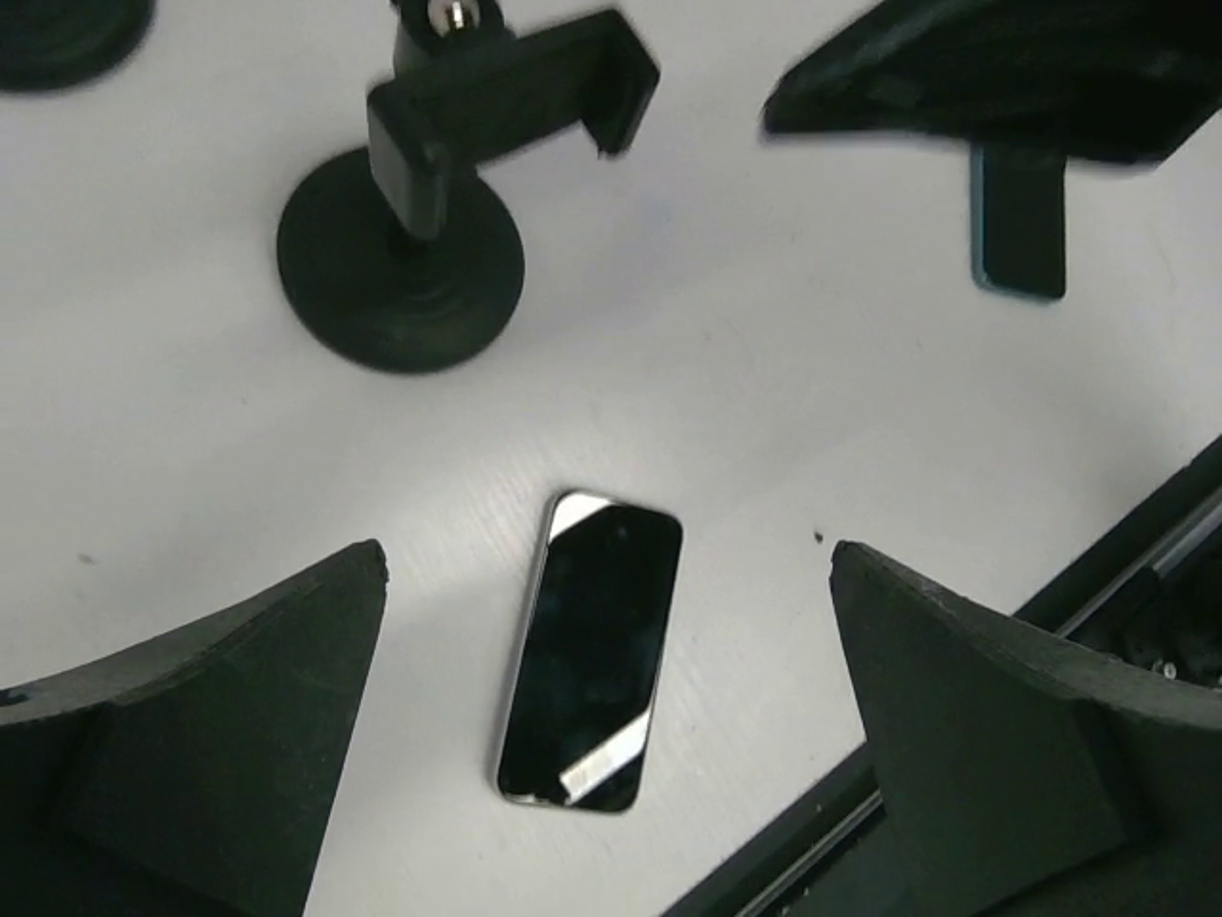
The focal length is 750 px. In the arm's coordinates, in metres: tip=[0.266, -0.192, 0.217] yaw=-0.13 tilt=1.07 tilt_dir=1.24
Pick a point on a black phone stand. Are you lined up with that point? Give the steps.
Black phone stand: at (401, 258)
Spot straight below the gripper: (459, 570)
Offset right in the image ~ -0.033 m
Offset up in the image ~ 0.138 m
Image right, in the arm's axes = (cos(yaw), sin(yaw)) = (cos(-0.13), sin(-0.13)) = (0.992, -0.130)
Image up, in the arm's axes = (-sin(yaw), cos(yaw)) = (0.130, 0.992)
Move = offset right * image right + offset up * image up = -0.033 * (0.992, -0.130) + 0.138 * (0.130, 0.992) = (-0.015, 0.141) m
Goal = tip + move = (0.266, -0.192) + (-0.015, 0.141) = (0.251, -0.051) m
Length of the move = sqrt((-0.015)**2 + 0.141**2) = 0.142 m
Lined up (within 0.02 m)? 0.142 >= 0.02, so no
